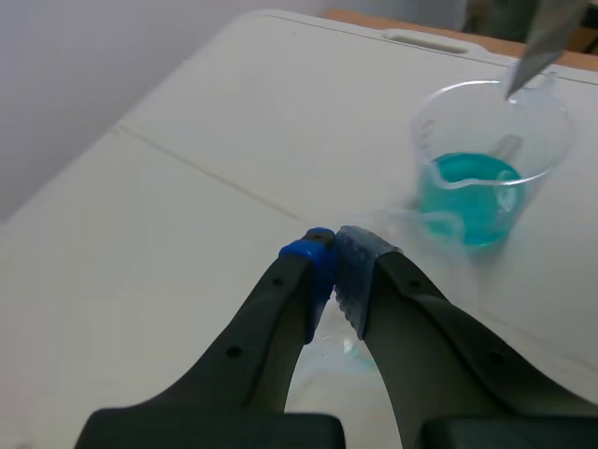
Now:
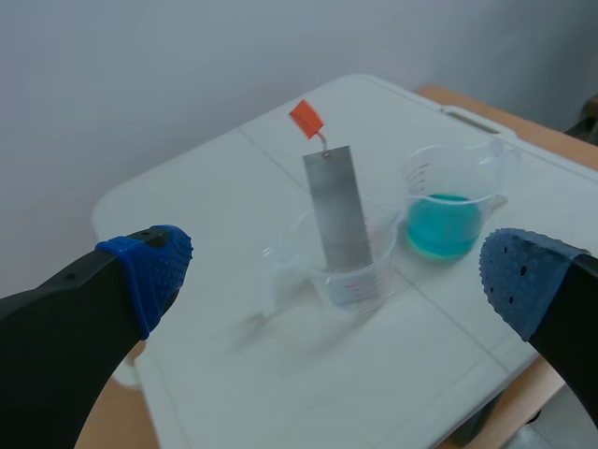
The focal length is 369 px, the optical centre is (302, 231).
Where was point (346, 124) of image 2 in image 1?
[272, 86]
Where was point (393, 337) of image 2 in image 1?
hidden
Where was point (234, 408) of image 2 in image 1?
out of view
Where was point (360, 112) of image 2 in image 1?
[283, 65]
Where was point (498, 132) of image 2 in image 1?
[465, 51]
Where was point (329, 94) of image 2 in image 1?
[232, 49]
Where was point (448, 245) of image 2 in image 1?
[498, 229]
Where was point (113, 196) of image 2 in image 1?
out of view
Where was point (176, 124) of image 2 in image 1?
[30, 145]
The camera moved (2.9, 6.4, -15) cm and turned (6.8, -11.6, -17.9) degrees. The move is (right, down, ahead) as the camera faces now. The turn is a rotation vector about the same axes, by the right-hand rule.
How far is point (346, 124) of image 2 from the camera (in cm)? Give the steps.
Same point in image 1: (272, 86)
Lens distortion: small
Corrected for the turn = (272, 86) rotated by (-6.8, 11.6, 17.9) degrees = (384, 142)
Disparity in x = 384 - 346 = 38 px
Pixels from centre = 384 - 302 = 82 px
Depth = (focal length * move right - pixels from centre * move ahead) / disparity = (369 * 2.9 - 82 * (-15)) / 38 = (1070.1 - (-1230)) / 38 = 2300.1 / 38 = 60.5 cm
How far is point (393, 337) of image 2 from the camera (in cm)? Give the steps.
Same point in image 1: hidden, so can't triangulate
Estimated depth ~ 34.1 cm
